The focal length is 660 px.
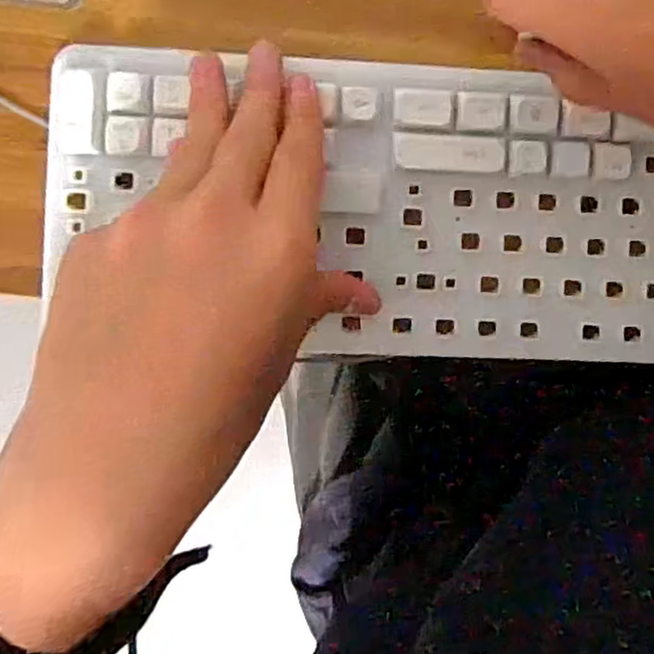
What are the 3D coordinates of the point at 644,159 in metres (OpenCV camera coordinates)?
(0.142, -0.075, 0.269)

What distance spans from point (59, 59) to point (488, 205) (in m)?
0.19

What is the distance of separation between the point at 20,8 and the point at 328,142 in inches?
5.58

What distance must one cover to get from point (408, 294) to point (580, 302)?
78 millimetres

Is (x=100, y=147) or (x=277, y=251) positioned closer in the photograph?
(x=277, y=251)

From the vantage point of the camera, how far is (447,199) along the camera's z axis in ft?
0.93

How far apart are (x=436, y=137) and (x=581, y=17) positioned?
0.09 meters

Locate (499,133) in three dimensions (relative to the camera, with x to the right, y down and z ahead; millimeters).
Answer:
(76, -86, 273)

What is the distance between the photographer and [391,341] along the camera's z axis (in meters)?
0.29

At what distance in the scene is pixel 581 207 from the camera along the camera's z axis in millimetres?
278

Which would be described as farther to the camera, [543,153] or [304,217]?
[543,153]

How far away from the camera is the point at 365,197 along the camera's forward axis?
11.16 inches

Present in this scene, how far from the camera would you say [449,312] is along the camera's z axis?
0.962 feet

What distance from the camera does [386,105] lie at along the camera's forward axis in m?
0.28

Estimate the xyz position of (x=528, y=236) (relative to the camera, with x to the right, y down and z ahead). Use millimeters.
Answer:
(90, -41, 282)

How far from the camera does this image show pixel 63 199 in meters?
0.30

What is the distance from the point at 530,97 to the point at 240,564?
0.43 m

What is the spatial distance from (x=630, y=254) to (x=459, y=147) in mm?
92

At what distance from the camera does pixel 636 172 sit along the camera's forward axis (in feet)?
0.89

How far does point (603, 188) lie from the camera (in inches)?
10.81
